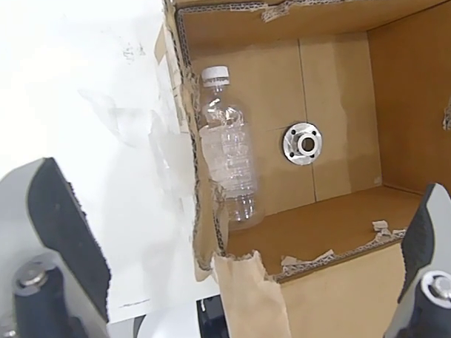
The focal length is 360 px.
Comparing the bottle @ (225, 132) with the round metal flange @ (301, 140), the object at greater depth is the round metal flange.
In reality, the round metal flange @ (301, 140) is 2.1 inches wide.
